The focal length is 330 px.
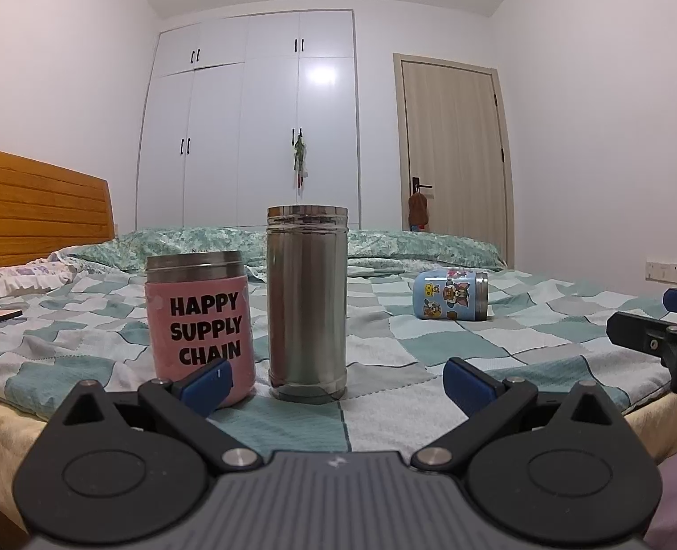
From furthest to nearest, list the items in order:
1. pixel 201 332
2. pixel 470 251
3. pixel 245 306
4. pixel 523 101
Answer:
pixel 523 101, pixel 470 251, pixel 245 306, pixel 201 332

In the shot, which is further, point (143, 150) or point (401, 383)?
point (143, 150)

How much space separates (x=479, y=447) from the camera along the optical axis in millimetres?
63

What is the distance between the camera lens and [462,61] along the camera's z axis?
7.327ft

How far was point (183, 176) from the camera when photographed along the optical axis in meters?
2.23

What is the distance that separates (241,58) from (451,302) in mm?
2627

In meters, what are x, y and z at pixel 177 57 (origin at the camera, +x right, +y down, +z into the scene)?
(-1.371, -1.859, 2.140)

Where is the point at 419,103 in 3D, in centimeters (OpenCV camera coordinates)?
(61.8, -131.3, 224.8)

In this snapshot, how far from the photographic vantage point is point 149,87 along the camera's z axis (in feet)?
7.06

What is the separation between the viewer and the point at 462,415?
7.85 inches

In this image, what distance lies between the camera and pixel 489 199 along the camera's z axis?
232.2 centimetres

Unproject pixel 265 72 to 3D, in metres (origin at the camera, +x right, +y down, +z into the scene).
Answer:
(-0.567, -1.567, 2.186)

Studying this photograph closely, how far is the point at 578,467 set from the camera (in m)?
0.04

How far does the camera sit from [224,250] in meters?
1.21

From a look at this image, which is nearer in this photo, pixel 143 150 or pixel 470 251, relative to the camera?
pixel 470 251

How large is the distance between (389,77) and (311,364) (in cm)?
257.8

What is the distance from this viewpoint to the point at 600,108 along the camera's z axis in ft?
4.09

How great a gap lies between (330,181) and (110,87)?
1.79m

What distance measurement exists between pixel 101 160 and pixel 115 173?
189mm

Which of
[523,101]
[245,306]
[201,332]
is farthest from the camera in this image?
[523,101]

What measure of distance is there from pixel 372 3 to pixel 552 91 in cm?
168.5

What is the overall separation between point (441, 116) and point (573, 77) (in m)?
1.09

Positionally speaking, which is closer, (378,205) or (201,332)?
(201,332)
